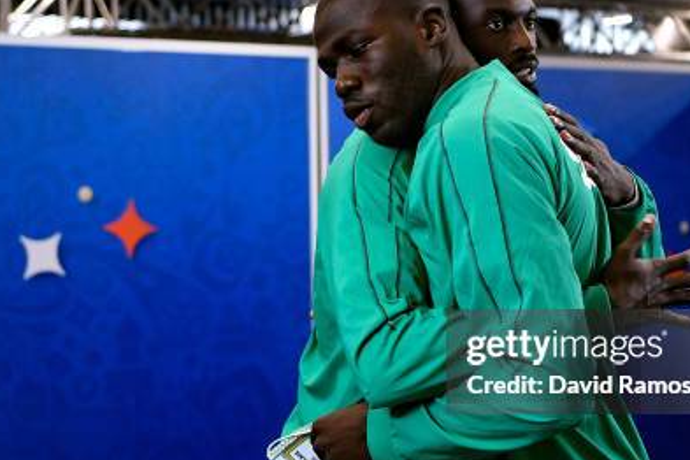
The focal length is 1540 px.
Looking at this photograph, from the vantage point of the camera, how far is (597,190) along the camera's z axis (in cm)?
181

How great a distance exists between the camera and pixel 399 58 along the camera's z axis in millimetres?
1658

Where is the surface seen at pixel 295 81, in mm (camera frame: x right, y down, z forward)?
(-148, -447, 4656)

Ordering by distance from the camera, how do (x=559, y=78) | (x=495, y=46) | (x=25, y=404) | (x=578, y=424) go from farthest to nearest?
1. (x=559, y=78)
2. (x=25, y=404)
3. (x=495, y=46)
4. (x=578, y=424)

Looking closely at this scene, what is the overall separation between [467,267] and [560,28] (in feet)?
39.5

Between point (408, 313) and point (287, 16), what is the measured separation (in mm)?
12582

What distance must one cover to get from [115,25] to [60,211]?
581 centimetres

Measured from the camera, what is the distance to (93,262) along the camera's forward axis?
4.40m

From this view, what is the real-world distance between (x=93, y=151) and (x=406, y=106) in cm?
282

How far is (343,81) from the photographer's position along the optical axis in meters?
1.67

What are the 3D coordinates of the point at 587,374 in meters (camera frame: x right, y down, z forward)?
(0.25, 0.15, 1.58)

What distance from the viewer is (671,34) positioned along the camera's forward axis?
46.5 ft

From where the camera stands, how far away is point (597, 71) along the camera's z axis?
5428mm

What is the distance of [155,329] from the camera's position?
447 cm

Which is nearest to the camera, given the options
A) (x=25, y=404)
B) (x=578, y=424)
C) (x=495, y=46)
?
(x=578, y=424)

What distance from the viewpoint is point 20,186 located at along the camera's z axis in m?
4.30

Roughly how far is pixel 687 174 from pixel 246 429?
6.62 feet

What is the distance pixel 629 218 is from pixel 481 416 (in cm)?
50

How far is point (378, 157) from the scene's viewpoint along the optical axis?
1.72 m

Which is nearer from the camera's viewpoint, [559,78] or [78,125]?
[78,125]

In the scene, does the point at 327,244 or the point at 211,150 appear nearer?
the point at 327,244

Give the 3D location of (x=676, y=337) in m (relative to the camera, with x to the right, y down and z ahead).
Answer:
(0.42, 0.14, 1.95)
